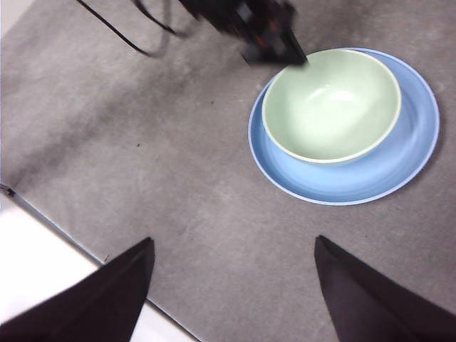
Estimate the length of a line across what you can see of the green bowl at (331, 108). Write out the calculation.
True size ≈ 14.1 cm
Edges: (262, 106), (400, 106)
Size in pixels = 400 - 262 = 138 px
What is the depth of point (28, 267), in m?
0.431
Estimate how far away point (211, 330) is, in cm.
33.4
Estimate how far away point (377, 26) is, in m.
0.426
